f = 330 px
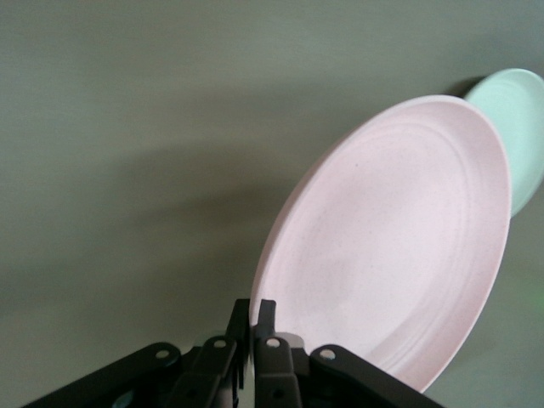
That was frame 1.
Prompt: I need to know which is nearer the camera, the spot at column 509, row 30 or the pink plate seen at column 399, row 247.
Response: The pink plate seen at column 399, row 247, by the look of it.

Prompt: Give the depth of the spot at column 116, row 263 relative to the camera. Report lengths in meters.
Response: Looks like 0.295 m.

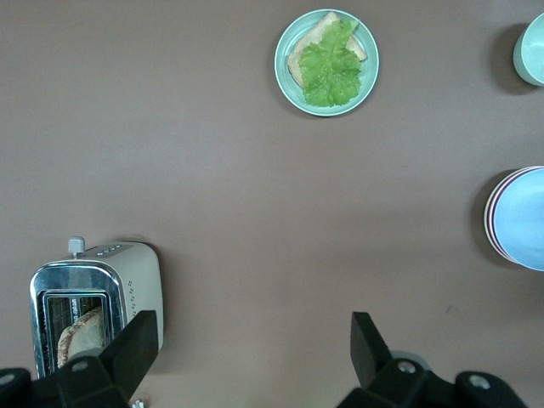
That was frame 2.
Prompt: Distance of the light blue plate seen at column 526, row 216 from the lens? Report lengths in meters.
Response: I'd say 0.649 m.

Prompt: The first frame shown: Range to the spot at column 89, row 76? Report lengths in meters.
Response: It's about 0.250 m away.

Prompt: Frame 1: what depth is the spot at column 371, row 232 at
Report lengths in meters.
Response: Approximately 0.198 m.

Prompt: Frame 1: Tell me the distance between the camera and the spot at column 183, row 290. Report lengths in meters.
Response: 0.326 m or so.

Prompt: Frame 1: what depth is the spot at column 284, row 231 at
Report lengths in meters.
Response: Looks like 0.155 m.

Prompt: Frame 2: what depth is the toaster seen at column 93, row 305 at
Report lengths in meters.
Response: I'd estimate 0.540 m.

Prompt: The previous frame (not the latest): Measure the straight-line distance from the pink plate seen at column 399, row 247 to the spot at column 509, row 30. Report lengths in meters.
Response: Estimated: 0.361 m.

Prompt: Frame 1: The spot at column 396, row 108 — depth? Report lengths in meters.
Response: Depth: 0.168 m.

